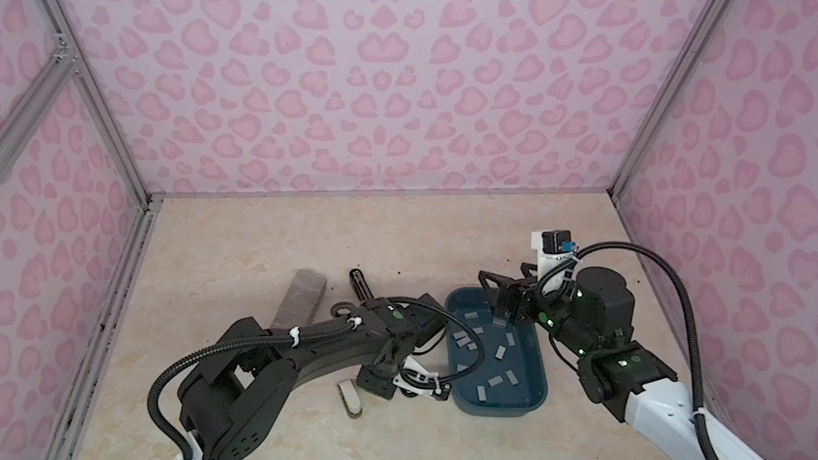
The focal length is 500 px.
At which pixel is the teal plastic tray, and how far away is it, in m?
(508, 378), 0.922 m
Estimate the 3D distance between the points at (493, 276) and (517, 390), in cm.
28.3
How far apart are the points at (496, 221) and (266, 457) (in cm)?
73.0
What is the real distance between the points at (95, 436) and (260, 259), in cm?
45.4
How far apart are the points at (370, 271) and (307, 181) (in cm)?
30.9
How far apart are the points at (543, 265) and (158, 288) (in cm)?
77.9
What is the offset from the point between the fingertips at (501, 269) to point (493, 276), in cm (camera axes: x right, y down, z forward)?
-3.0, 0.6, -6.0
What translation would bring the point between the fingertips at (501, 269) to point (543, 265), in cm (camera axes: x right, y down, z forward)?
3.0, -1.2, -10.2
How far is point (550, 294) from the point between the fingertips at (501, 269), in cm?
11.5
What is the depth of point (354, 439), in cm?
86.0
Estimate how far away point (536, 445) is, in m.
0.854
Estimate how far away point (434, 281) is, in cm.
106.8
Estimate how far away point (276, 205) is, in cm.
122.3
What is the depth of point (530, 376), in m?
0.915
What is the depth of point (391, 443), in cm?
86.0
